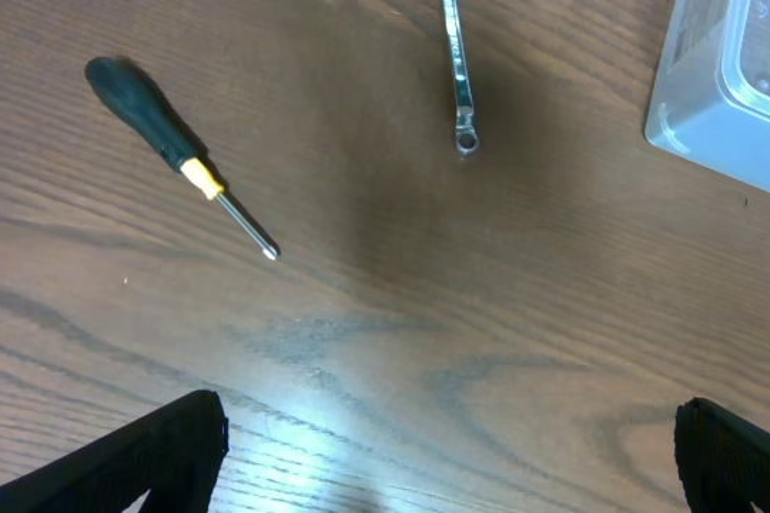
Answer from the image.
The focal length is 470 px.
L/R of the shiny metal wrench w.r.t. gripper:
right
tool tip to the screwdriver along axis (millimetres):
201
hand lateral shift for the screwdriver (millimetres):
184 to the left
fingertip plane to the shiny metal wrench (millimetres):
235
